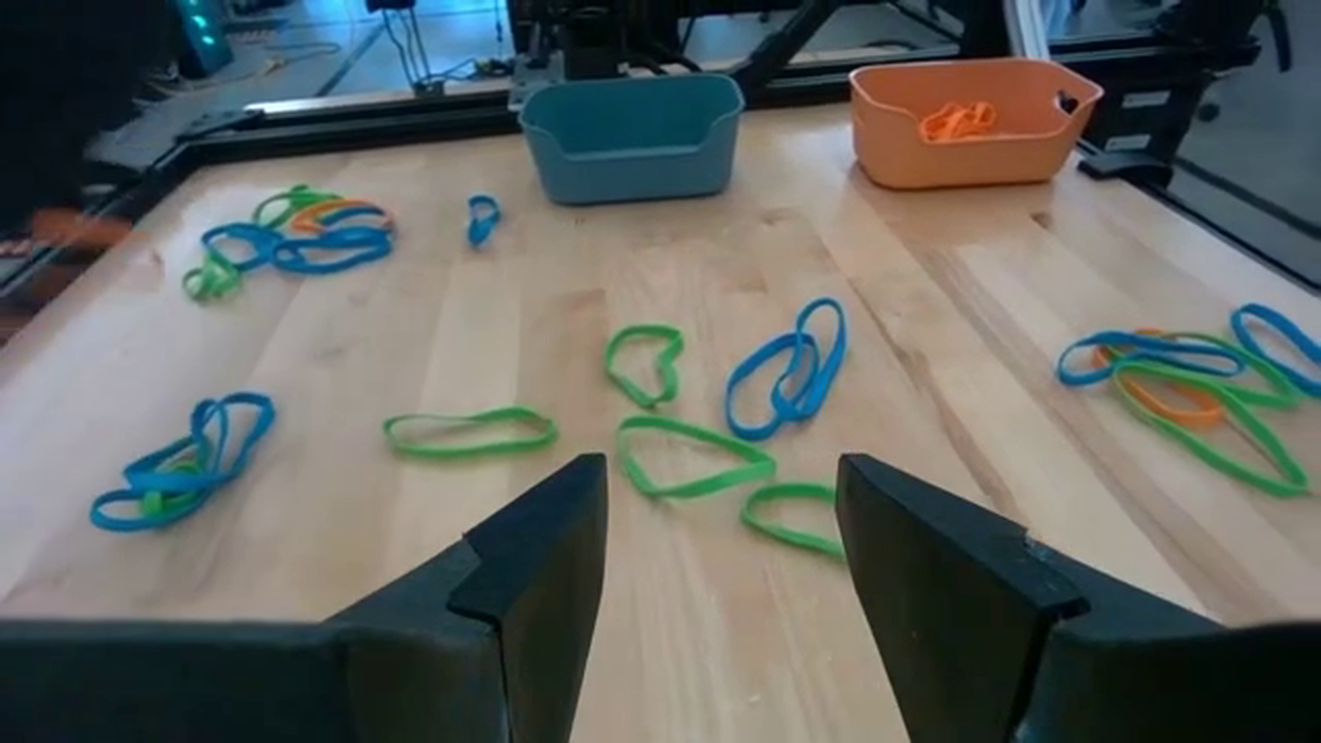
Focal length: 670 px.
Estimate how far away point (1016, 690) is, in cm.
6.3
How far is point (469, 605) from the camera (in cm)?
6.0
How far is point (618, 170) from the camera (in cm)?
45.9
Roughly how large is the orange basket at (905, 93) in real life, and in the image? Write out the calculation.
True size ≈ 15.4 cm
Edge pixels: (852, 130), (1089, 116)
Size in pixels = √((1089 - 852)² + (130 - 116)²) = 237 px
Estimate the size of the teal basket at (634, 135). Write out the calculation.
True size ≈ 14.0 cm
Edge pixels: (529, 146), (734, 132)
Size in pixels = √((734 - 529)² + (146 - 132)²) = 205 px
